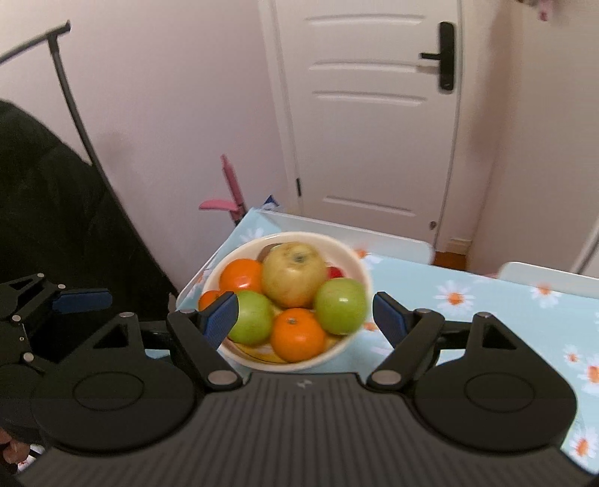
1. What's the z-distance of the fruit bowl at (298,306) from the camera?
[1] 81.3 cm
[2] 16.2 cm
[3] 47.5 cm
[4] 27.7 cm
[4]
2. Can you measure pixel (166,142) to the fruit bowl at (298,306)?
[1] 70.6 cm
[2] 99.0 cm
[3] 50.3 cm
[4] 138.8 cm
[1]
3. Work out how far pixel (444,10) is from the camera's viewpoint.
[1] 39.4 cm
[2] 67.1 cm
[2]
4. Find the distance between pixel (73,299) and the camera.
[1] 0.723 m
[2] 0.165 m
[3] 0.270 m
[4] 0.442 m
[2]
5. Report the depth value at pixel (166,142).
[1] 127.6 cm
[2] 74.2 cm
[2]
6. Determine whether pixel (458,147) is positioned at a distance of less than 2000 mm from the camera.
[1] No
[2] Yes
[2]
